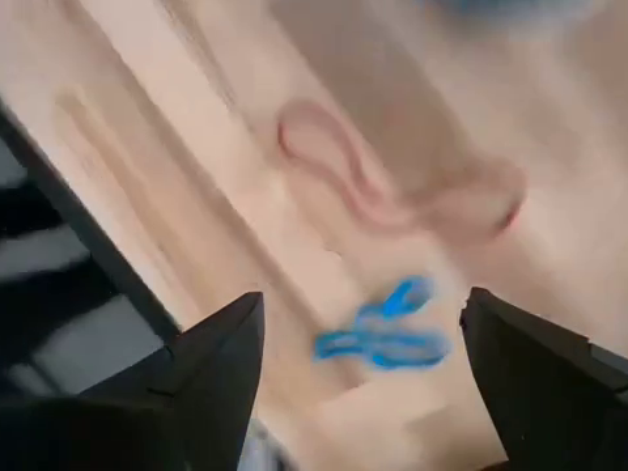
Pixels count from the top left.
Camera-to-surface at <389, 170> range (millimeters)? A rough figure will do. Answer: About 232mm.
How far into the scene is the surface at <506, 234>, counting from the camera (millimeters)? A rough figure will do. Answer: It's 224mm away.
Along the viewing direction, how far away is the surface at <141, 322> (millimeters)? A rough figure will do. Answer: 318mm or so.
Let me know the depth of the surface at <229, 411>. In millimeters, please. A rough figure will do. Answer: It's roughly 80mm from the lens.
Tell me how far into the scene the surface at <407, 242> sits, measured from the camera. In millimeters, please. A rough figure will do. Answer: 241mm or so.
